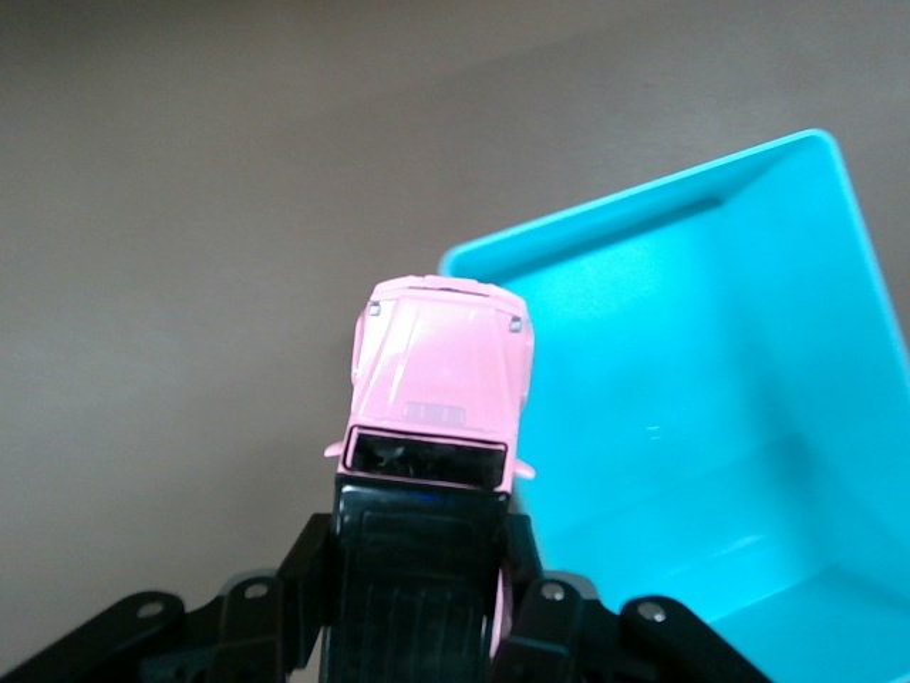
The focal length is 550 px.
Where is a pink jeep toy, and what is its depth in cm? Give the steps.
Position in the image: (434, 377)
Endpoints: (335, 478), (511, 482)
Size in pixels = √((511 - 335)² + (482 - 478)²) = 176 px
Actual size ≈ 4.6 cm
Depth = focal length × actual size / size in pixels = 550 × 4.6 / 176 = 14.4 cm
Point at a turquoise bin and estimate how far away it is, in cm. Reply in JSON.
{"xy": [796, 185], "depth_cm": 29.1}
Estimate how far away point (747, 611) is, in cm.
36.8
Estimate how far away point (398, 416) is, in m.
0.148
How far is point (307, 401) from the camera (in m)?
0.346
